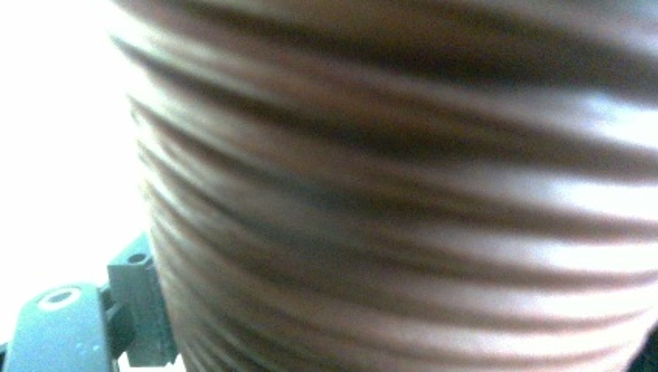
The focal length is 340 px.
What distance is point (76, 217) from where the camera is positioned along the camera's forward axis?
238 millimetres

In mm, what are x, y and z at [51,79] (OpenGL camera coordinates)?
(-251, 96, -302)

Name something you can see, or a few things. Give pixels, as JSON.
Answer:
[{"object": "single cup", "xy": [402, 192]}]

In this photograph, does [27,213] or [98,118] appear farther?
[98,118]

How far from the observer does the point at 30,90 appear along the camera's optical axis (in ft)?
0.917

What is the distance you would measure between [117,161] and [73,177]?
0.128ft

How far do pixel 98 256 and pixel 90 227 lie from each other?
25 mm

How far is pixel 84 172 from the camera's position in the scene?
0.263 m

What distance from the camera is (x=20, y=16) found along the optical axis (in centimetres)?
32.7

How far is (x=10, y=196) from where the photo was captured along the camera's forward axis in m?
0.220

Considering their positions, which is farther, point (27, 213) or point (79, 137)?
point (79, 137)

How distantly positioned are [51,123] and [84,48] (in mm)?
127

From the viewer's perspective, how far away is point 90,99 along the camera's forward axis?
315 mm

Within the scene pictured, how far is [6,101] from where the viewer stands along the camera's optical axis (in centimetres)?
26.1

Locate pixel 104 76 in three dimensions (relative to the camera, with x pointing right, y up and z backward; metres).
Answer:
(-0.233, 0.114, -0.346)

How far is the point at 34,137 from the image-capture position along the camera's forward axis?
0.842ft

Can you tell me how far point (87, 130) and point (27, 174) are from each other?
0.223 ft
